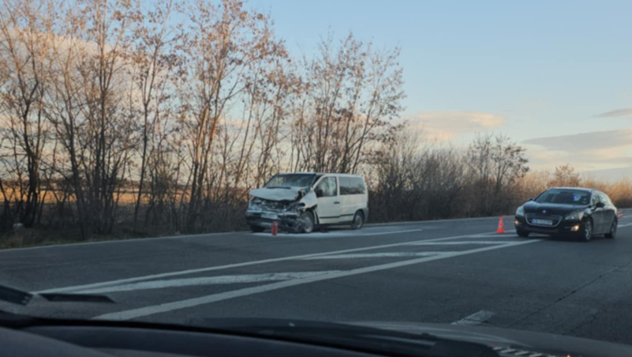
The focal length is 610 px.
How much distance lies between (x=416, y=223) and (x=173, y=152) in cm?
1077

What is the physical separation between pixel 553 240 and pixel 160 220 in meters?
14.8

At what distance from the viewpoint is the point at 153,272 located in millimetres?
8733

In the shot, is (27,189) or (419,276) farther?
(27,189)

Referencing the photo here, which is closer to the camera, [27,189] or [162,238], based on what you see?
[162,238]

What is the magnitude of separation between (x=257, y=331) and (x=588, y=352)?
4.58 ft

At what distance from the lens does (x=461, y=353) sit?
6.76ft

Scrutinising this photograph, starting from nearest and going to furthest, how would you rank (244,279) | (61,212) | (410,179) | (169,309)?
(169,309) → (244,279) → (61,212) → (410,179)

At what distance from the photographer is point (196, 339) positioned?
2.35 meters

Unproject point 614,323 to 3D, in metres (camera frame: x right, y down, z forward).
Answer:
(3.09, 1.50, 6.10)

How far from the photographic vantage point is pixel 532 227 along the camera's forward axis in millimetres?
16248

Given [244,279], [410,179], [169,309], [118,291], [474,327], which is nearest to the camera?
[474,327]

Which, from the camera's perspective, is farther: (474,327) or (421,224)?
(421,224)

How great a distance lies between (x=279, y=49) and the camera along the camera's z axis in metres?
25.9

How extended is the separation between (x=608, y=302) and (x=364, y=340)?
606 cm

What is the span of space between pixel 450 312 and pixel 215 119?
19373 millimetres

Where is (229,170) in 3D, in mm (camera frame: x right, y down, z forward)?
(-3565, -338, 25677)

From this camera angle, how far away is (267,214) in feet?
60.2

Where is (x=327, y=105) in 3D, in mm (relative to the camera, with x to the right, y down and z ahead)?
(572, -3647, 30602)

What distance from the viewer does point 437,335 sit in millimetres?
2567

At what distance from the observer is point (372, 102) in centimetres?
3189

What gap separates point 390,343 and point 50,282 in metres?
6.18

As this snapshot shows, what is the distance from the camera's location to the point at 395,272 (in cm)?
938
